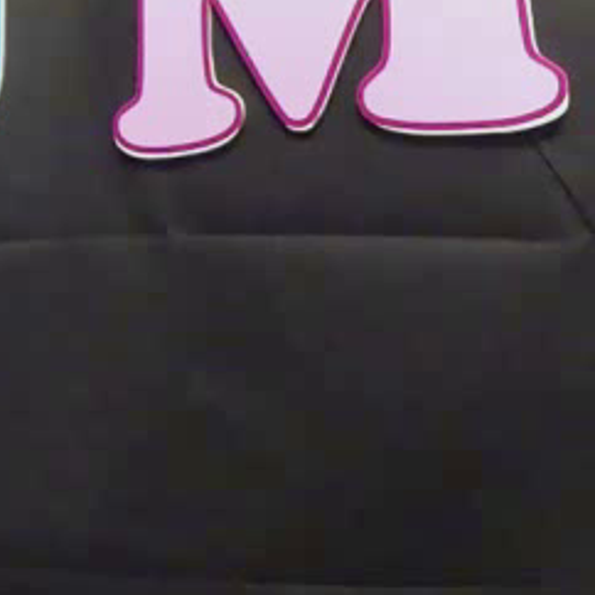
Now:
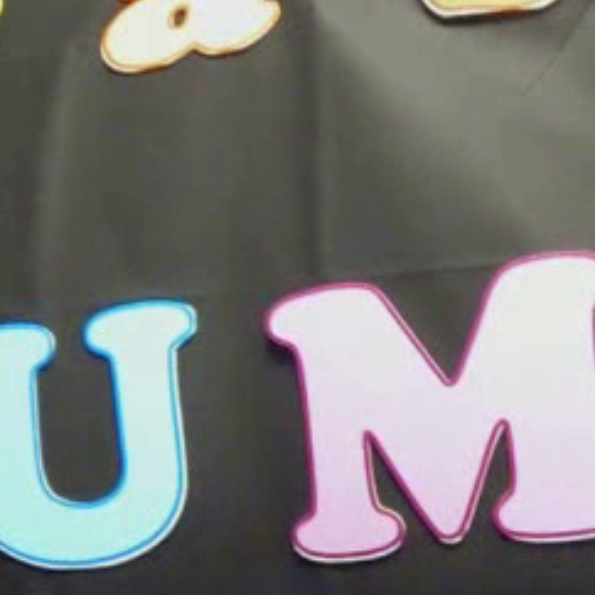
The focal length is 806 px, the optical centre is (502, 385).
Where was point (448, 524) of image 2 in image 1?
[299, 107]
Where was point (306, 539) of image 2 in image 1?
[128, 130]
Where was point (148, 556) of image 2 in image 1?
out of view
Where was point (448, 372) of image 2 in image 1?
out of view
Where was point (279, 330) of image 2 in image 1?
out of view
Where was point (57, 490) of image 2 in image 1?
out of view
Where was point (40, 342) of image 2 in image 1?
out of view
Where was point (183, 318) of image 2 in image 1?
out of view
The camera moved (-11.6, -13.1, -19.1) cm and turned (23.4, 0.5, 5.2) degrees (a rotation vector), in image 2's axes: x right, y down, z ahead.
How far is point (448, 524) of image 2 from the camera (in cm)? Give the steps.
In image 1: (299, 107)
Lens distortion: too large to triangulate
Estimated depth ≈ 78.6 cm
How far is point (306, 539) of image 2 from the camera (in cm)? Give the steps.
In image 1: (128, 130)
Lens distortion: too large to triangulate
Estimated depth ≈ 78.8 cm
